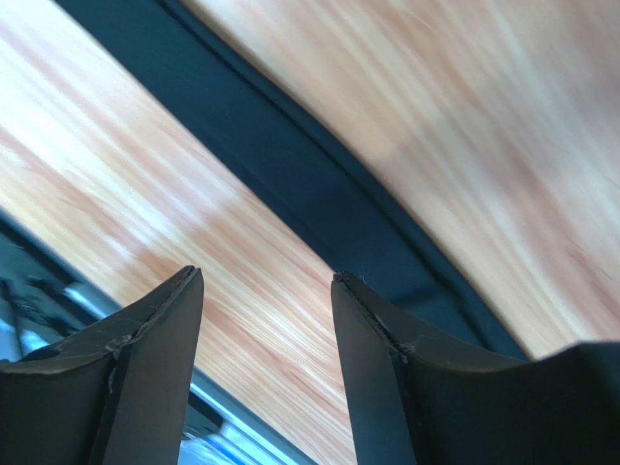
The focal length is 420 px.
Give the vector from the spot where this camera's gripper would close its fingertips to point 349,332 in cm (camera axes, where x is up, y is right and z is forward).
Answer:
(-1.1, 2.7, -3.3)

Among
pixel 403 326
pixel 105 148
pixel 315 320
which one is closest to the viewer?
pixel 403 326

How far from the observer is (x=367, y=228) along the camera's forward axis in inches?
7.74

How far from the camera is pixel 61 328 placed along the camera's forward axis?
324 mm

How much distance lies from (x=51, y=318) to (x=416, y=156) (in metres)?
0.309

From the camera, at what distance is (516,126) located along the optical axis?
0.154 metres

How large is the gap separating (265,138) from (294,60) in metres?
0.036

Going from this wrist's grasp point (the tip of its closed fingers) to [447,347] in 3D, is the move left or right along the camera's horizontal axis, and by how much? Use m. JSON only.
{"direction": "right", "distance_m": 0.042}

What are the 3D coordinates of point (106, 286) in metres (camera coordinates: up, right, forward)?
(-0.038, -0.143, 0.280)

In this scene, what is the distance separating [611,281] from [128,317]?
18.9 cm

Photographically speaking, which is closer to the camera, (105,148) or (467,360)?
(467,360)

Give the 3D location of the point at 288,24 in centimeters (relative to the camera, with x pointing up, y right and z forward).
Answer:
(7.5, -0.8, 15.0)

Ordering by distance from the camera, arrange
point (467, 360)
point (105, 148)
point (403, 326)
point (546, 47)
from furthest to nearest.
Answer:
point (105, 148)
point (546, 47)
point (403, 326)
point (467, 360)

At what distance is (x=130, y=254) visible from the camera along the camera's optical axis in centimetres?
25.2

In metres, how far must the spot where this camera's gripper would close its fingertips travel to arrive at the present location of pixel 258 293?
0.098

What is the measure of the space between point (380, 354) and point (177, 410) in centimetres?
6.2

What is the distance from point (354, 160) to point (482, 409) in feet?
0.444

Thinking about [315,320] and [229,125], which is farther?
[315,320]

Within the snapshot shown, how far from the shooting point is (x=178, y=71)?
170mm

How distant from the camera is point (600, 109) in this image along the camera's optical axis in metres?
0.145

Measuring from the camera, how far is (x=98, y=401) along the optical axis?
0.060 m

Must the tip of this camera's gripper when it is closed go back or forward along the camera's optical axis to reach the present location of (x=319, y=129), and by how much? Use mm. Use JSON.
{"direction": "forward", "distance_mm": 23}

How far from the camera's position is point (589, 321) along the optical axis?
0.199 meters

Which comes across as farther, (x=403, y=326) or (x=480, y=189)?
(x=480, y=189)

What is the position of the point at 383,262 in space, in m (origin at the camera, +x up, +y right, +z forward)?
(-0.015, 0.035, 0.206)

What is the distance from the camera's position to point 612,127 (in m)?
0.148

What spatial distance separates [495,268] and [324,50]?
119 millimetres
